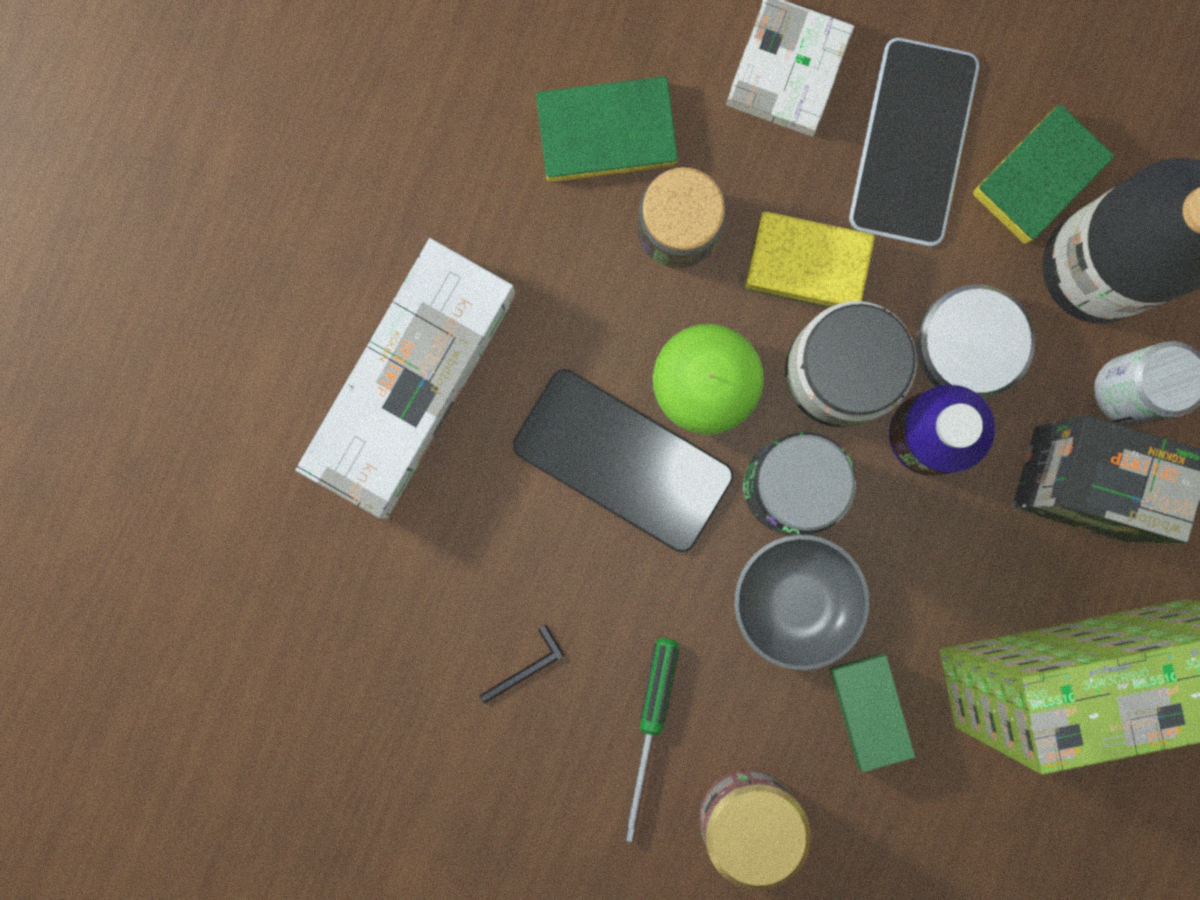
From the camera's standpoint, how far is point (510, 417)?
1689 mm

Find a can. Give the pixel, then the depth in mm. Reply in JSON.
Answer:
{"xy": [976, 340], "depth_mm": 1657}

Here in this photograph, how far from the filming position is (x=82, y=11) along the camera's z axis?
169.9 centimetres

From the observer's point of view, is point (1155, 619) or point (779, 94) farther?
point (779, 94)

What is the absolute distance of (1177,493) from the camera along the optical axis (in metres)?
1.511

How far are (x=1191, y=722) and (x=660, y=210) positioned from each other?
20.36 inches

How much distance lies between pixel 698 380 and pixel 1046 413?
0.913 ft

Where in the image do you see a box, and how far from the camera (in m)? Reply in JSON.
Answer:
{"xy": [1111, 480], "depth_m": 1.511}

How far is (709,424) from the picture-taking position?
1.630m

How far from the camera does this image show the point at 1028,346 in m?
1.657

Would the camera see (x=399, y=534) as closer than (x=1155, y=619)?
No

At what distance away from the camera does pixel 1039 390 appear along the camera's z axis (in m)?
1.691

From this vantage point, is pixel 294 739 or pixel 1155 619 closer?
pixel 1155 619

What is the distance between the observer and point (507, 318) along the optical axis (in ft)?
5.551

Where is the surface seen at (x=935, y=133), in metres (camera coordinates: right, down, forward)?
(0.254, -0.240, 1.690)

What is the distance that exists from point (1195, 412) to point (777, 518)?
14.28 inches

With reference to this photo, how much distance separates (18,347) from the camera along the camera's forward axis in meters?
1.690

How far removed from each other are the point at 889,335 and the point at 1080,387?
0.206m

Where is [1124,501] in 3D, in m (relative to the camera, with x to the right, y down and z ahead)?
(0.355, 0.035, 1.511)
